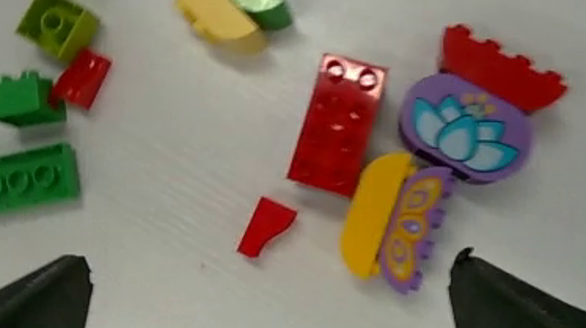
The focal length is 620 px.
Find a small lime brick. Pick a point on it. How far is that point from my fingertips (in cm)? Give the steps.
Where the fingertips would meet: at (266, 269), depth ≈ 14.9 cm
Small lime brick: at (57, 21), depth ≈ 34.1 cm
Ahead = object depth − fingertip depth = 34.1 − 14.9 = 19.2 cm
Right of the fingertips ≈ -11.6 cm
Down from the fingertips ≈ -11.0 cm
Straight-line distance = √(ahead² + right² + down²) = √(19.2² + (-11.6)² + (-11.0)²) = 25.0 cm
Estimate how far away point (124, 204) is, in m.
0.34
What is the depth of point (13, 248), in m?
0.35
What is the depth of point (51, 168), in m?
0.34
